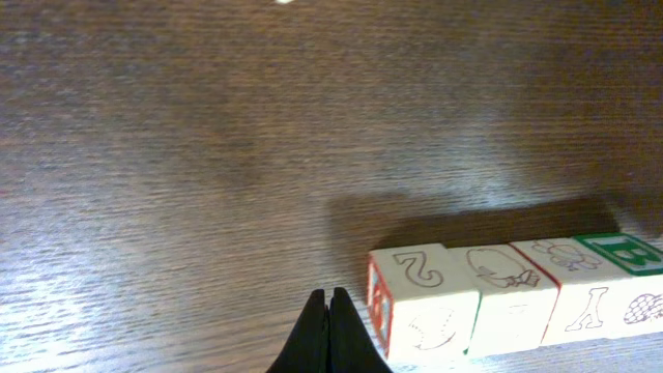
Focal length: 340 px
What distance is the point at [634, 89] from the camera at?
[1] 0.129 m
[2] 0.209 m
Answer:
[1] 0.129 m
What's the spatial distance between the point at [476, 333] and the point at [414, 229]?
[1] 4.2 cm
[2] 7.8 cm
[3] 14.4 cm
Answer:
[1] 4.2 cm
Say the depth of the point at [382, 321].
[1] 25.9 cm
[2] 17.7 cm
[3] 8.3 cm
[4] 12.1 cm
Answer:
[4] 12.1 cm
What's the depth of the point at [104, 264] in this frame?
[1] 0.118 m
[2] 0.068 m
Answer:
[1] 0.118 m
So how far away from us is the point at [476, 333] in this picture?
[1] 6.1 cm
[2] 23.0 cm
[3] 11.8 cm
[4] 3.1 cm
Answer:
[3] 11.8 cm
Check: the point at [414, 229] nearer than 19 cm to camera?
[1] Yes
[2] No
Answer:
[1] Yes
